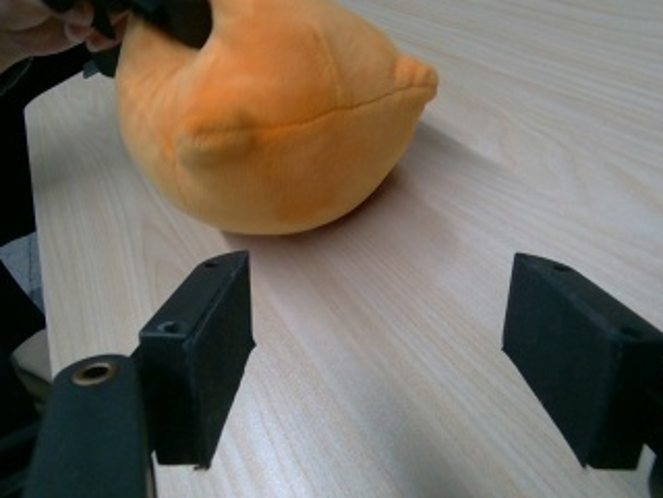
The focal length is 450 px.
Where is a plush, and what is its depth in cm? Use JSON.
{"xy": [270, 119], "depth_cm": 15.2}
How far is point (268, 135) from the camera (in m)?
0.15
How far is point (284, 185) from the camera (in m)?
0.17
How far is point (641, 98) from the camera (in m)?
0.21
